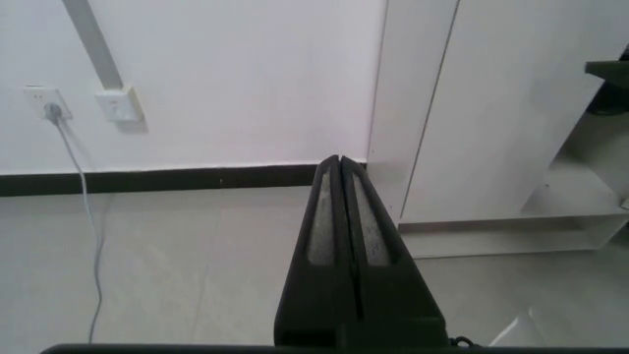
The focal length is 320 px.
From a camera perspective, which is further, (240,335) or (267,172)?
(267,172)

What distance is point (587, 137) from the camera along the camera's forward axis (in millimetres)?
641

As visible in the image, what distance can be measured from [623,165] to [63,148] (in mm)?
1085

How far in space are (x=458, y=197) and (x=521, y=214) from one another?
15.7 centimetres

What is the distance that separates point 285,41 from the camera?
56.7 cm

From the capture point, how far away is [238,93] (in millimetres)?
620

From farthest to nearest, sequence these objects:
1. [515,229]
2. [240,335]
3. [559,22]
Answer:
1. [515,229]
2. [240,335]
3. [559,22]

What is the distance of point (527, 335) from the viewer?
552 mm

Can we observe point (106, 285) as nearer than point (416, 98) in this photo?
No

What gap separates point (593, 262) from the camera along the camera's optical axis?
0.657m

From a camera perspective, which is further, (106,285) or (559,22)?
(106,285)

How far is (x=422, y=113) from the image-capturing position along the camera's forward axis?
16.60 inches

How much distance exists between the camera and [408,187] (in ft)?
1.622

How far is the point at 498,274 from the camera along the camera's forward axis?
2.067 feet

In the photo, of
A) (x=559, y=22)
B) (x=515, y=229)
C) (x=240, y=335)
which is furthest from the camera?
(x=515, y=229)

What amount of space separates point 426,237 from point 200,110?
527 mm

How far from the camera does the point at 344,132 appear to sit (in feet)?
2.265

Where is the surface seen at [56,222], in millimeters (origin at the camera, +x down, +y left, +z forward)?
(92, 557, 690)

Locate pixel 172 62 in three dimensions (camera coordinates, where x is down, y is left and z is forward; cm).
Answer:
(-21.3, 25.3, 57.5)

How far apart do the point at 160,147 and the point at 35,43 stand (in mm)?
261

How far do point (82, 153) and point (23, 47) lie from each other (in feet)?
0.712

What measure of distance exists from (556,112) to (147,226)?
75.5 centimetres

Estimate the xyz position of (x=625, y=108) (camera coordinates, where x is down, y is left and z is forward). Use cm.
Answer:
(-10.8, -47.0, 47.5)
